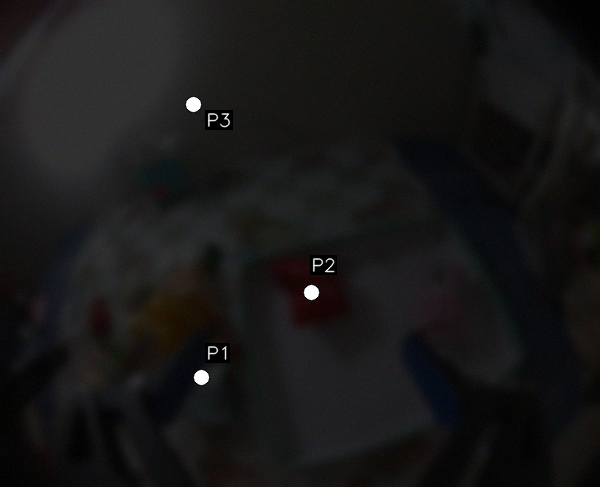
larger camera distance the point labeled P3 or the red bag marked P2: point labeled P3
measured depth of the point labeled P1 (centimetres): 20.0
